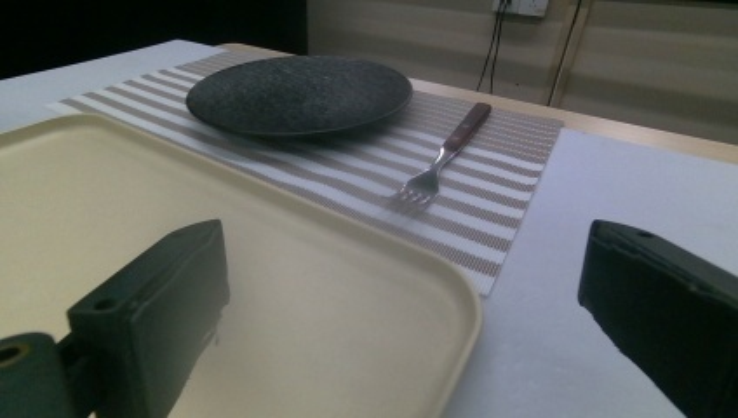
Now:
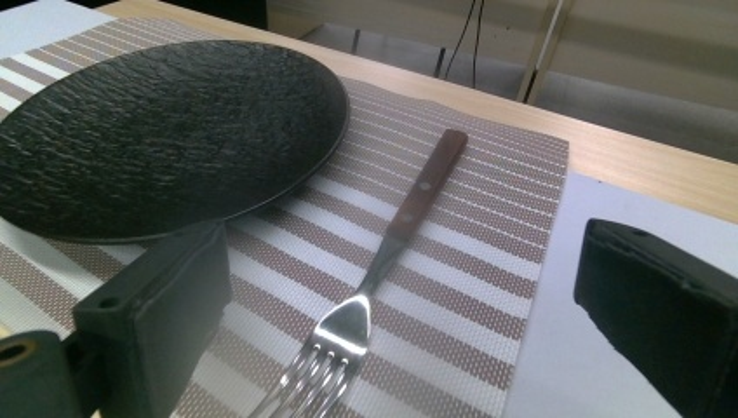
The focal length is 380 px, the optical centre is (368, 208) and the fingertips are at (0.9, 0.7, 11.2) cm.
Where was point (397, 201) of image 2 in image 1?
[446, 137]
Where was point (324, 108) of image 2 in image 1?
[392, 89]
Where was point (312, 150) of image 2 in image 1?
[389, 106]
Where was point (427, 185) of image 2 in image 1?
[466, 125]
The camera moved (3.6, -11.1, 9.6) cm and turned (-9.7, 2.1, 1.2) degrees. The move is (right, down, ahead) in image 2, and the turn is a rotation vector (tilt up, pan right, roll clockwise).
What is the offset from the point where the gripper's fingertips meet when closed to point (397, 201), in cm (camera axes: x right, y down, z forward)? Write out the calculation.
Same point in image 1: (446, 137)
Lens distortion: small
With the camera's turn undone = (446, 137) rotated by (9.7, -2.1, -1.2) degrees = (433, 67)
Parallax in y = 67 - 201 = -134 px
Pixels from centre = 67 - 208 = -141 px
Depth = (focal length * move down - pixels from centre * move ahead) / parallax = (380 * (-11.1) - (-141) * 9.6) / (-134) = (-4218 - (-1353.6)) / (-134) = -2864.4 / (-134) = 21.4 cm
Right of the camera = (x - centre x) * depth / focal length = (397 - 368) * 21.4 / 380 = 1.6 cm
Down from the camera = (y - centre y) * depth / focal length = (201 - 208) * 21.4 / 380 = -0.4 cm
From the fingertips = (right, down, depth) - fingertips = (1.6, -0.4, 21.4) - (0.9, 0.7, 11.2) = (0.7, -1.1, 10.2) cm
Would the fingertips close on that exact spot? no
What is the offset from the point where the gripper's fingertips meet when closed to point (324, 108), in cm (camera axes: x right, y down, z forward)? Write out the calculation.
Same point in image 1: (392, 89)
Lens distortion: small
With the camera's turn undone = (392, 89) rotated by (9.7, -2.1, -1.2) degrees = (376, 14)
Parallax in y = 14 - 108 = -94 px
Pixels from centre = 14 - 208 = -194 px
Depth = (focal length * move down - pixels from centre * move ahead) / parallax = (380 * (-11.1) - (-194) * 9.6) / (-94) = (-4218 - (-1862.4)) / (-94) = -2355.6 / (-94) = 25.1 cm
Right of the camera = (x - centre x) * depth / focal length = (324 - 368) * 25.1 / 380 = -2.9 cm
Down from the camera = (y - centre y) * depth / focal length = (108 - 208) * 25.1 / 380 = -6.6 cm
From the fingertips = (right, down, depth) - fingertips = (-2.9, -6.6, 25.1) - (0.9, 0.7, 11.2) = (-3.8, -7.3, 13.9) cm
Would the fingertips close on that exact spot? no
